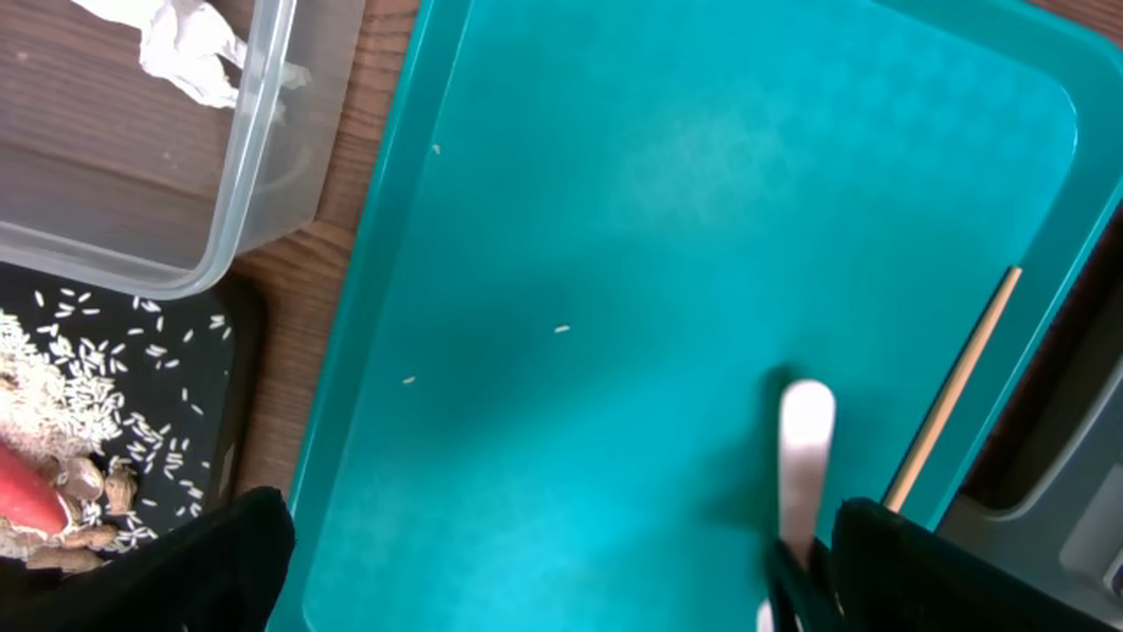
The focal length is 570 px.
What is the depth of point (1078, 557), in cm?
23.7
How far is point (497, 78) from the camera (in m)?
0.24
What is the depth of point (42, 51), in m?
0.23
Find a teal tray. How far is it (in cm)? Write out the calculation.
Location: (734, 183)
Edge pixels: (339, 316), (1051, 316)
Span in the image = 1051 - 339 = 712 px
Physical span ≈ 31.8 cm
Distance = focal length · physical span / span in the image = 570 · 31.8 / 712 = 25.5 cm
